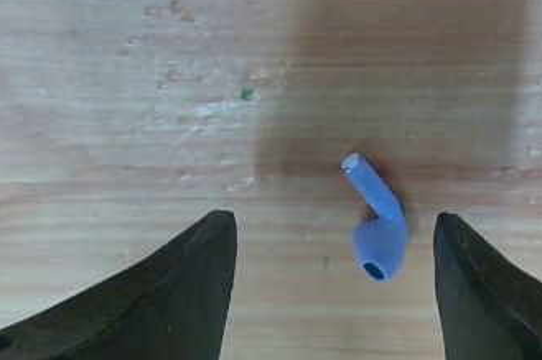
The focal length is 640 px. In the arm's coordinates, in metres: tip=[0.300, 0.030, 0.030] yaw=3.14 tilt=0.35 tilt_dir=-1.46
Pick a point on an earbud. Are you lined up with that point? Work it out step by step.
Earbud: at (383, 237)
Going straight down, the gripper lands at: (338, 186)
Offset right in the picture ≈ 0.012 m
Offset up in the picture ≈ -0.011 m
Picture right, in the arm's axes = (cos(yaw), sin(yaw)) = (cos(3.14), sin(3.14)) = (-1.000, 0.002)
Picture up, in the arm's axes = (-sin(yaw), cos(yaw)) = (-0.002, -1.000)
Move = offset right × picture right + offset up × picture up = 0.012 × (-1.000, 0.002) + (-0.011) × (-0.002, -1.000) = (-0.012, 0.011) m
New position = tip + move = (0.300, 0.030) + (-0.012, 0.011) = (0.288, 0.041) m
Distance to move = √((-0.012)² + 0.011²) = 0.016 m
Lined up (within 0.02 m)? 0.016 < 0.02, so yes
